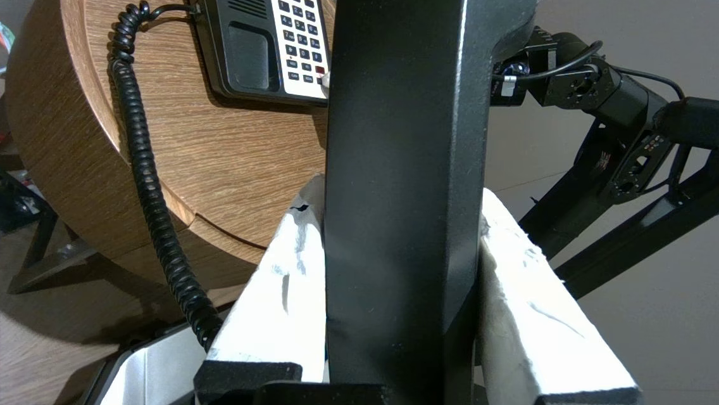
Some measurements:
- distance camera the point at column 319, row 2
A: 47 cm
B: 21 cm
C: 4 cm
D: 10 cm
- A: 47 cm
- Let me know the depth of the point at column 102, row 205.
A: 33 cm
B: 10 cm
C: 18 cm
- A: 33 cm
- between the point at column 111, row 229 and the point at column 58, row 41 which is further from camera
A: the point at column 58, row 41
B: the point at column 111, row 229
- B: the point at column 111, row 229
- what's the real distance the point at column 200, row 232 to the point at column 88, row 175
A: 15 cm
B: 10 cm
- B: 10 cm
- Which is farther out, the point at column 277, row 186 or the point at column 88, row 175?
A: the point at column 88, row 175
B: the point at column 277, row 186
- B: the point at column 277, row 186
